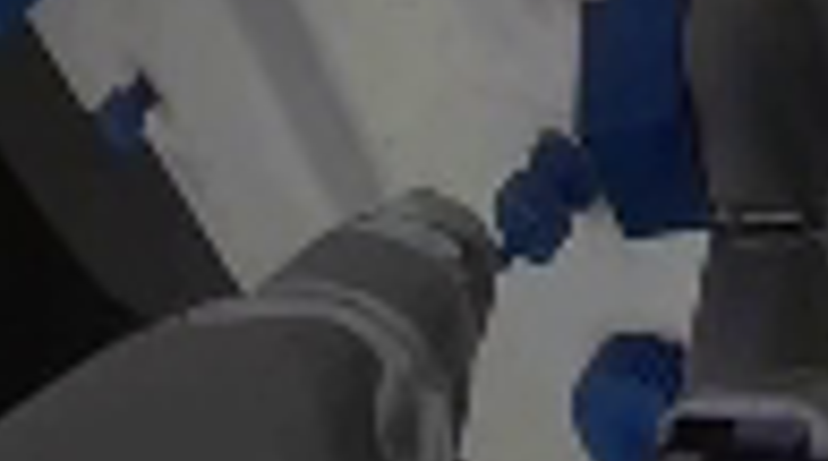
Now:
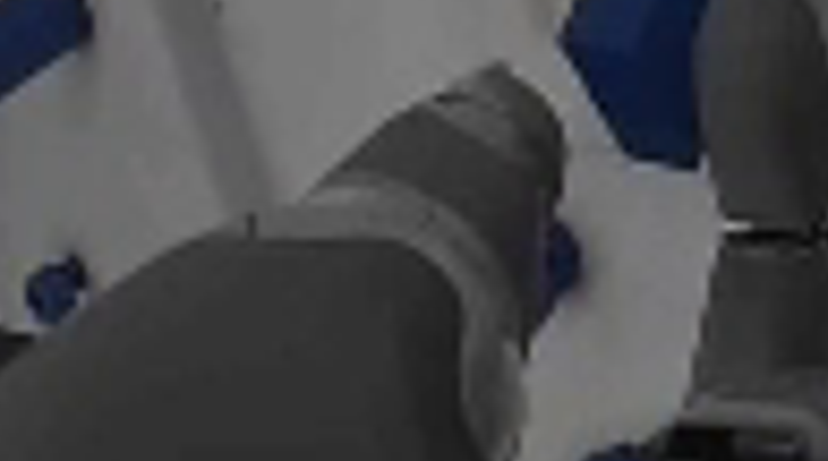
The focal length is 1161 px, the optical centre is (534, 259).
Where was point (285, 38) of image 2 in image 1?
out of view
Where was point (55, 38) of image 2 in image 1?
out of view
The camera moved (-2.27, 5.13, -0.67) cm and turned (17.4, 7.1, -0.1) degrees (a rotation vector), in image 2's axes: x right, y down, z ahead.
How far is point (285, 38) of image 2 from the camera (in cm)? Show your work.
In image 1: out of view, so can't triangulate
Depth ≈ 22.7 cm
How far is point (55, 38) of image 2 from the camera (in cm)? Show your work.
In image 1: out of view, so can't triangulate
Depth ≈ 23.3 cm
